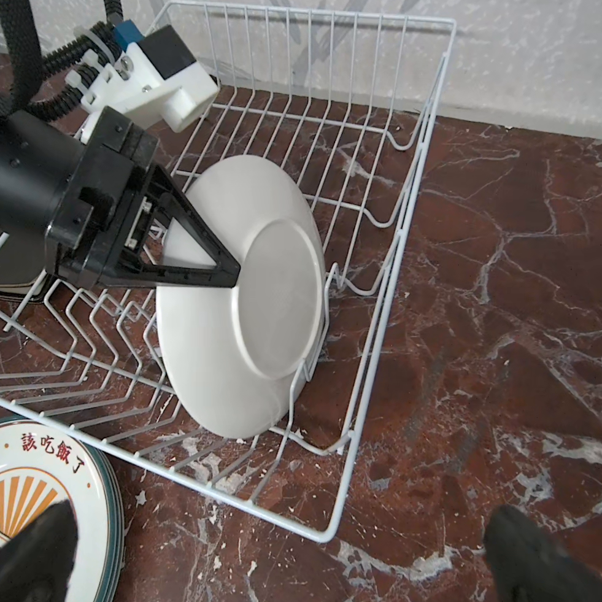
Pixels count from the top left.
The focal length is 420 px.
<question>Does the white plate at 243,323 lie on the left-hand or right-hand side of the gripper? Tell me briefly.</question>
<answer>For alignment with the white plate at 243,323, the direction of travel is left.</answer>
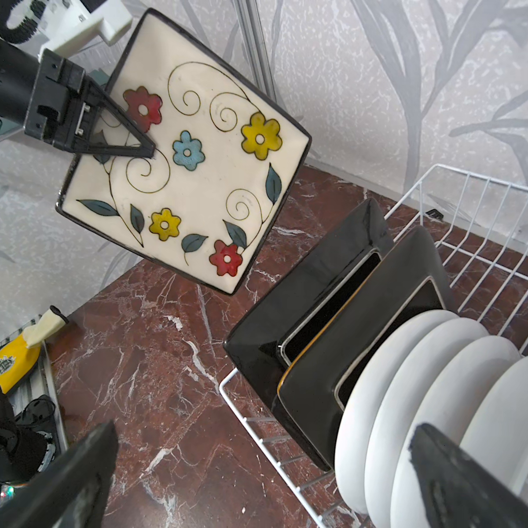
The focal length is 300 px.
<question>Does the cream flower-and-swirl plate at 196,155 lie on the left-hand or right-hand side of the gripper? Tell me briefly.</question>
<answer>For alignment with the cream flower-and-swirl plate at 196,155, the direction of travel is left.</answer>
